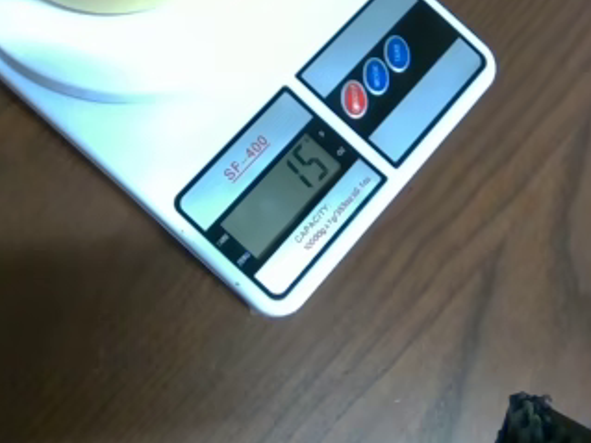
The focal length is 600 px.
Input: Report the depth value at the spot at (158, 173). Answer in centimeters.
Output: 22.4 cm.
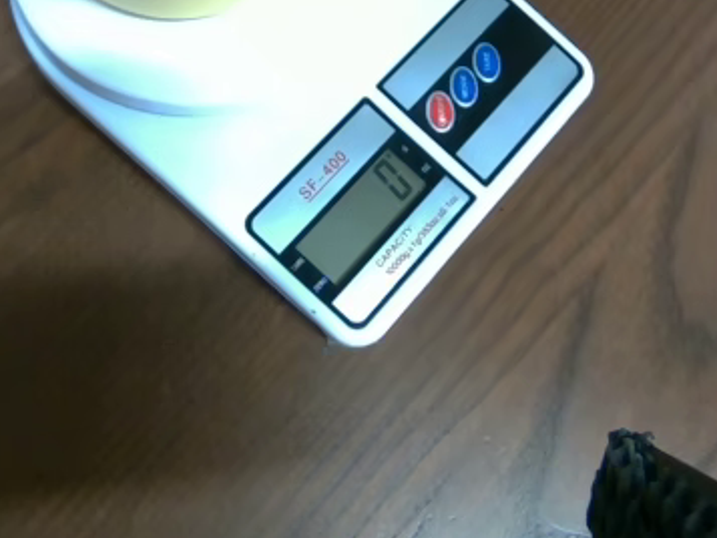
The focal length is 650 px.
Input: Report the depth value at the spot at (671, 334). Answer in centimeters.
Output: 25.7 cm.
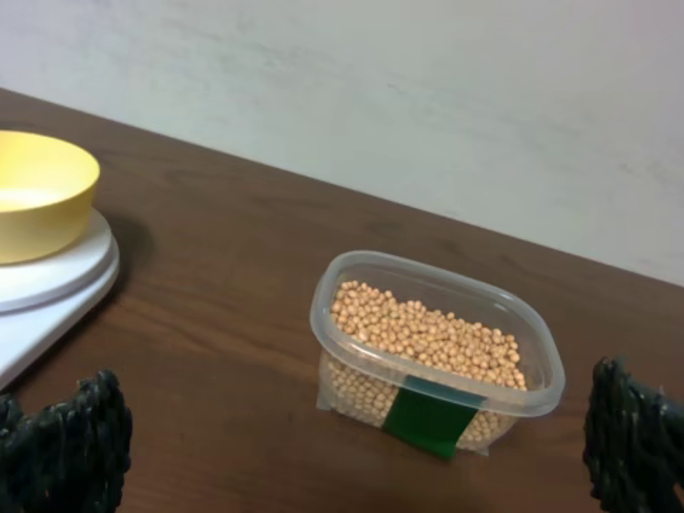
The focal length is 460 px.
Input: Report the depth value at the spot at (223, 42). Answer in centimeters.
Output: 54.6 cm.
